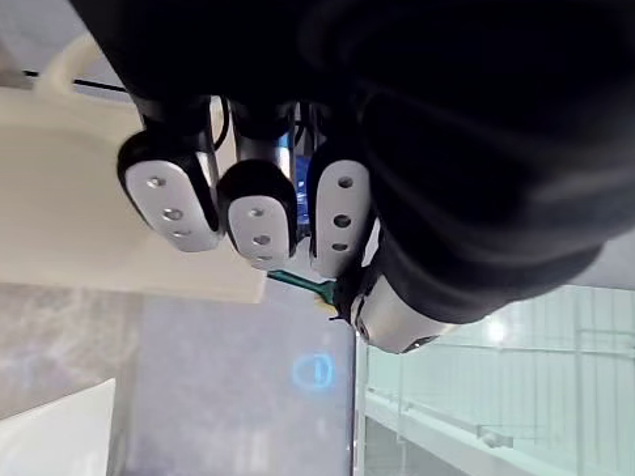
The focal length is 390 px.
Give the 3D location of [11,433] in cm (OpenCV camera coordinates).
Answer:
(-16.9, 10.8, 21.4)

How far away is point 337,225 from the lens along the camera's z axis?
104mm

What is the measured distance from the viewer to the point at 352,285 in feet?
0.405

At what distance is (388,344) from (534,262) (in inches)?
2.21

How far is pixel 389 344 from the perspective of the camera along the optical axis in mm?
115

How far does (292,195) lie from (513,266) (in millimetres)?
57

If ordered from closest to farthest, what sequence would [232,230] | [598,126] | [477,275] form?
[598,126], [477,275], [232,230]

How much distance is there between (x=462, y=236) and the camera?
6.9 centimetres

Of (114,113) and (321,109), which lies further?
(114,113)

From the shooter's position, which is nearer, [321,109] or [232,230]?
[321,109]

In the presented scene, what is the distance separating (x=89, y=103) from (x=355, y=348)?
21.91 inches

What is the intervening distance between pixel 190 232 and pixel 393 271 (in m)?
0.063

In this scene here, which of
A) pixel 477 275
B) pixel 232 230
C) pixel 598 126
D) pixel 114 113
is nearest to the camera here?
pixel 598 126

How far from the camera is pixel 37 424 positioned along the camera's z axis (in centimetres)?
24.0

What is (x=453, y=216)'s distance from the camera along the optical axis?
67 mm

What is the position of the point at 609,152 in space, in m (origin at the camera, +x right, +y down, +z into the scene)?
(0.038, -0.011, 0.053)

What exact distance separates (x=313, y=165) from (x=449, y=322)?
4.9cm

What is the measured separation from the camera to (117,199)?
0.574 feet

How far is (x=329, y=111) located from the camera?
0.274 feet

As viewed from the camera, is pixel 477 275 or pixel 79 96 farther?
pixel 79 96

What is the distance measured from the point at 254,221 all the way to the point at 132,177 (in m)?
0.030

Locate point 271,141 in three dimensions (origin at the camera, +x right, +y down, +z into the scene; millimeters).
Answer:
(-12, -25, 107)

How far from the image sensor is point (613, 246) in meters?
0.794
